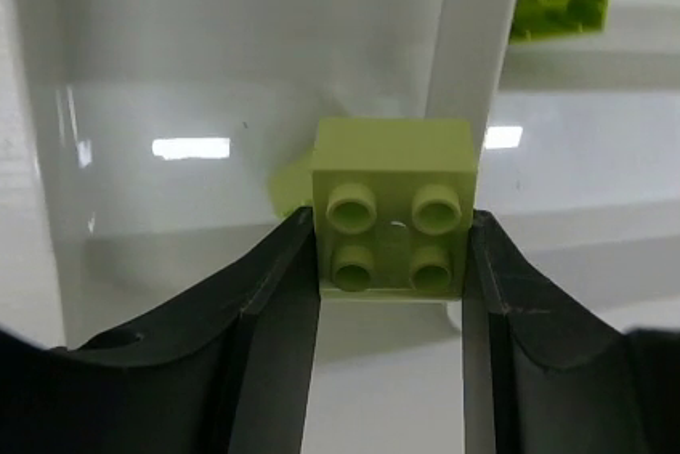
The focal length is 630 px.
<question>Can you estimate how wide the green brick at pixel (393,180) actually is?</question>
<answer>around 3.1 cm</answer>
